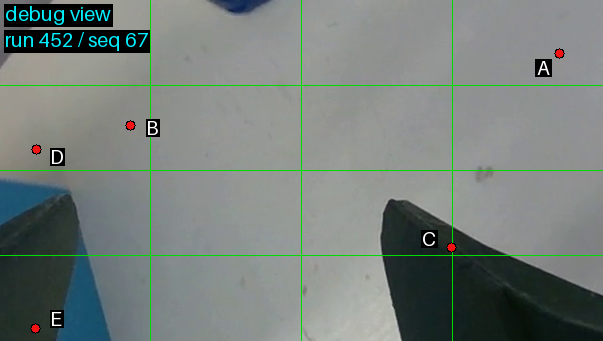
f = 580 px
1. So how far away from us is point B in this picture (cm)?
45.8 centimetres
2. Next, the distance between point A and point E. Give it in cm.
31.2 centimetres
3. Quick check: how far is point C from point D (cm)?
47.1 centimetres
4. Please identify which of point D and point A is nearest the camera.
Point A
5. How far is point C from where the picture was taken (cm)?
11.0 centimetres
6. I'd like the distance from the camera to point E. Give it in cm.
11.4 centimetres
